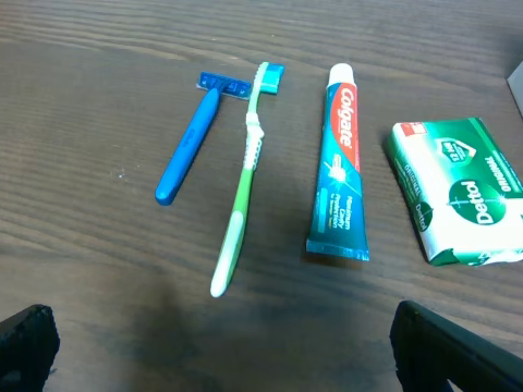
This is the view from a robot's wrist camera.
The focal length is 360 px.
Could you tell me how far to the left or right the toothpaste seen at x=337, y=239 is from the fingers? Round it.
right 3 in
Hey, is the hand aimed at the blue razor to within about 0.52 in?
no
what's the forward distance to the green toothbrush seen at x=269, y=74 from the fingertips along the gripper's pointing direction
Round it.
8 in
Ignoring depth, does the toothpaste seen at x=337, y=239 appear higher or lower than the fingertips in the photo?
higher
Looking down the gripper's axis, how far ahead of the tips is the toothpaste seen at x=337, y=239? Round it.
4 in
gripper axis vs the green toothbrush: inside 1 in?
no
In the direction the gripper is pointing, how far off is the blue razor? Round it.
8 in
